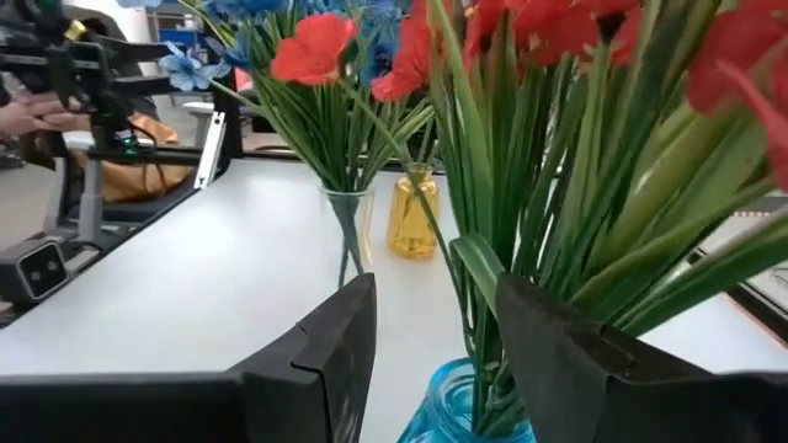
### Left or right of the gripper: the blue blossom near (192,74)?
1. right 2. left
2

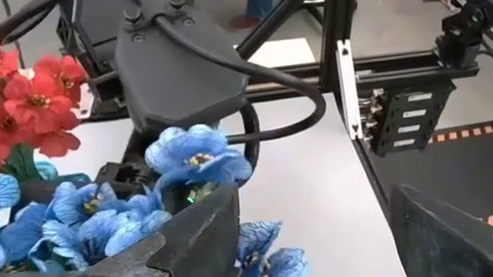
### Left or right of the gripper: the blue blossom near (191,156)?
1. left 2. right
1

